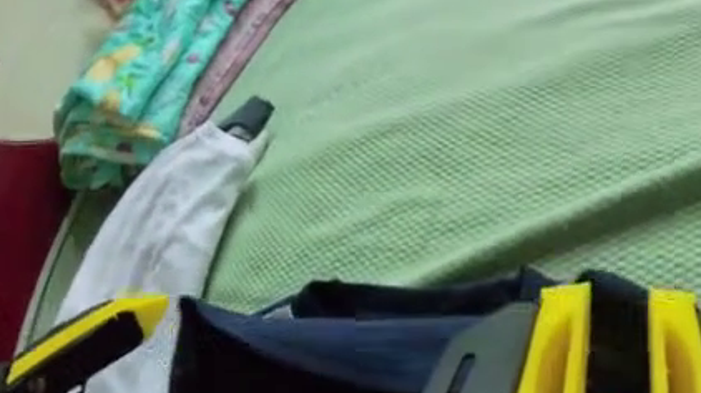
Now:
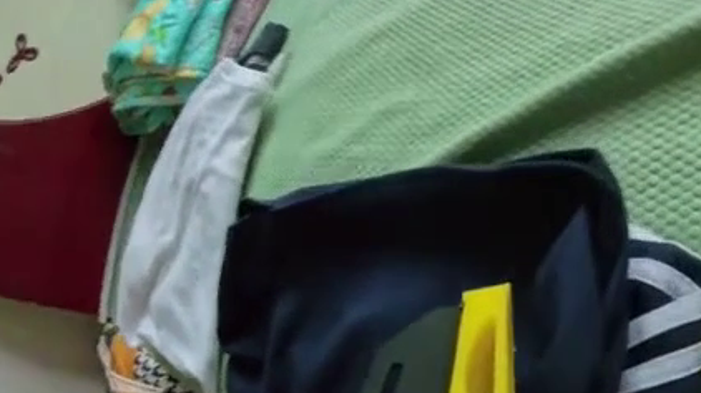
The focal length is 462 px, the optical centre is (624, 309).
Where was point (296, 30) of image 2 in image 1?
[281, 110]
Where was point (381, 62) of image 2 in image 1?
[392, 155]
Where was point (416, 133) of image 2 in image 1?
[438, 229]
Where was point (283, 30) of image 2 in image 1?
[268, 107]
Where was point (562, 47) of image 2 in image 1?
[595, 164]
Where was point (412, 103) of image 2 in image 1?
[433, 199]
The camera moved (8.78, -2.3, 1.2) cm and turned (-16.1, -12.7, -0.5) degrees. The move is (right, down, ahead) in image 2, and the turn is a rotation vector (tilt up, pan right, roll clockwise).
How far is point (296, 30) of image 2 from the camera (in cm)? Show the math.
Match in image 1: (281, 110)
Lens distortion: too large to triangulate
Depth by eye ≈ 42.9 cm
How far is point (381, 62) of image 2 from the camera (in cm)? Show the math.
Match in image 1: (392, 155)
Lens distortion: too large to triangulate
Depth by eye ≈ 33.3 cm
